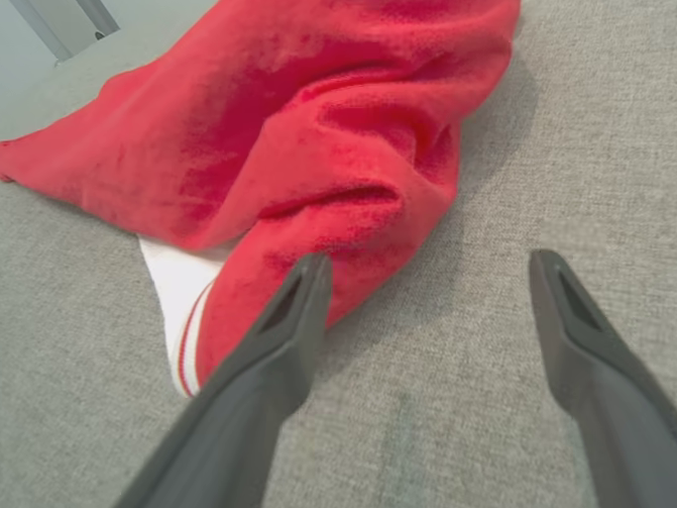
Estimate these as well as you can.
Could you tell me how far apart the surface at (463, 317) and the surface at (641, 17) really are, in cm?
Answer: 16.3 centimeters
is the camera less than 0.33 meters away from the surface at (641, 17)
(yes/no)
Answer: yes
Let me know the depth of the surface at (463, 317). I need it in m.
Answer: 0.146 meters
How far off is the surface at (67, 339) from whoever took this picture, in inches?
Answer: 8.6 inches
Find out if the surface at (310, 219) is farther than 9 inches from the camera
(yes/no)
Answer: no
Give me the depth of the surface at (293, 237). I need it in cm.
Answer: 14.0 centimeters
